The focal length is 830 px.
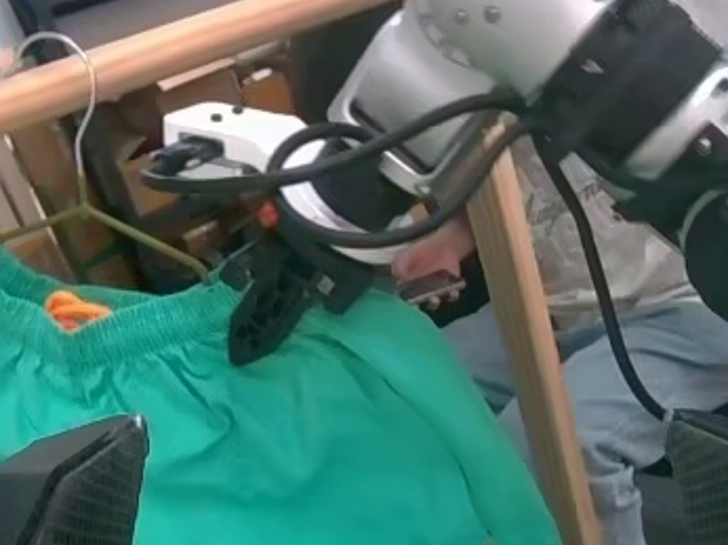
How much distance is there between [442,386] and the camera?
420mm

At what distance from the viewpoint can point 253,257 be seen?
38.3cm

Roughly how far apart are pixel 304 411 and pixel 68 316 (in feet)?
0.440

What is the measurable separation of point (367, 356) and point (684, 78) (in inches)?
7.51

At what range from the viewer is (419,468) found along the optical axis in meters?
0.418

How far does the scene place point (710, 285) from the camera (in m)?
0.323

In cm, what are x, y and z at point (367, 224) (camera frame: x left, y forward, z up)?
(-0.1, 36.4, 2.0)

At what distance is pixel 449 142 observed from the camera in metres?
0.334

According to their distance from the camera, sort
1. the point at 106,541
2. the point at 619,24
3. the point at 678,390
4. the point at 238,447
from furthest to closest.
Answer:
the point at 678,390 → the point at 238,447 → the point at 619,24 → the point at 106,541

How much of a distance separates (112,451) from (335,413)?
32.7cm

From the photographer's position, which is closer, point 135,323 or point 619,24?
point 619,24

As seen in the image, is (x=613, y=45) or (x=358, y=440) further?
(x=358, y=440)

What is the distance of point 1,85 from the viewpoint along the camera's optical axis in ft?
1.367

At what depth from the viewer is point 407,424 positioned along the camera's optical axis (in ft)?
1.370

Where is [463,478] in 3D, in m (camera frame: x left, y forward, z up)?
(-0.051, 0.422, -0.107)

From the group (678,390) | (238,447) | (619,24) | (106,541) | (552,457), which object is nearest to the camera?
(106,541)

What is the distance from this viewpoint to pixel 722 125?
29.8 centimetres

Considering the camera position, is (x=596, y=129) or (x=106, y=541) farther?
(x=596, y=129)

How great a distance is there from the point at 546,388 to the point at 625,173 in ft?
1.156

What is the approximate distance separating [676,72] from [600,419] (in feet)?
2.308

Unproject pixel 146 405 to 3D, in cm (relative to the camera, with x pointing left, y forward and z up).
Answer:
(10.9, 40.8, -6.6)

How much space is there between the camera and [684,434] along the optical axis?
0.350 ft

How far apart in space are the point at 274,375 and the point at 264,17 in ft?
0.601
